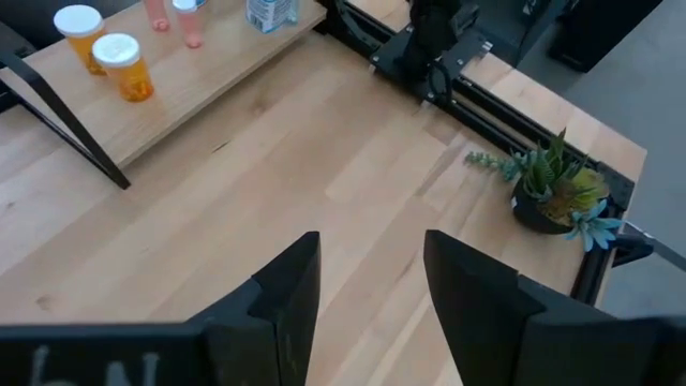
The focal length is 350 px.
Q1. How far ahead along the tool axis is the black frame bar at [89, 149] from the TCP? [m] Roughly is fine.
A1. 0.23 metres.

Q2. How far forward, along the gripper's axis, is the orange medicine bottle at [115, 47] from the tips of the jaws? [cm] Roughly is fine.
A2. 30 centimetres.

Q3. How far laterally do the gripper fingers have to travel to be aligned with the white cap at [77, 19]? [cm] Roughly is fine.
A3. Left by 30 centimetres.

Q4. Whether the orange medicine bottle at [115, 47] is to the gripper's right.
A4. No.

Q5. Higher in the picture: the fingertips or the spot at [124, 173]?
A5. The spot at [124, 173].

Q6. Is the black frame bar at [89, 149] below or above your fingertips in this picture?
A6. Above.

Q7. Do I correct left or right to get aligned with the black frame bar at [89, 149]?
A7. Left.

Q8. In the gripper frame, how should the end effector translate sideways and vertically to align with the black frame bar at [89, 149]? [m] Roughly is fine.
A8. Left by 0.26 metres, down by 0.03 metres.

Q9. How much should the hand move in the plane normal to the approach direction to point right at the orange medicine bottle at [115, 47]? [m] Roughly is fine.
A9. Left by 0.26 metres, up by 0.07 metres.

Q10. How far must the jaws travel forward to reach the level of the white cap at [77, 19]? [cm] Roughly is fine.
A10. 31 centimetres.

